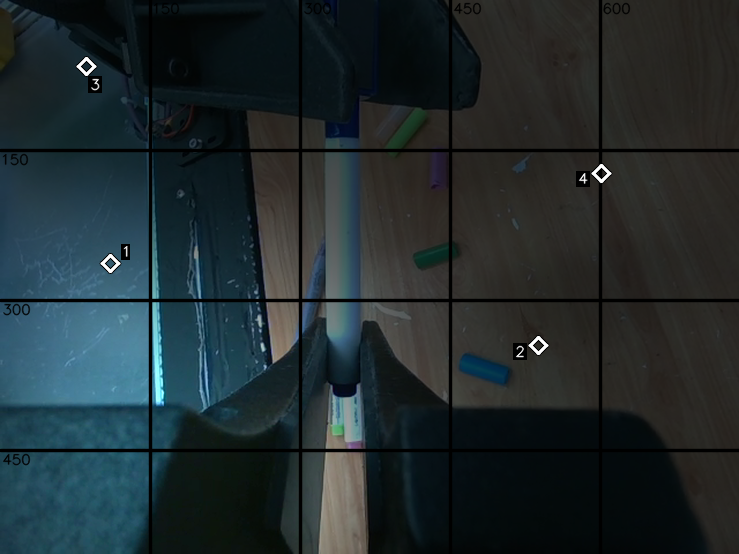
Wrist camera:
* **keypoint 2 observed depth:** 283 mm.
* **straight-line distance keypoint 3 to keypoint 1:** 305 mm.
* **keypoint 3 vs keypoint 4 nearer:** Keypoint 4.
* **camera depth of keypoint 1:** 485 mm.
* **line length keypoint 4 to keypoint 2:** 118 mm.
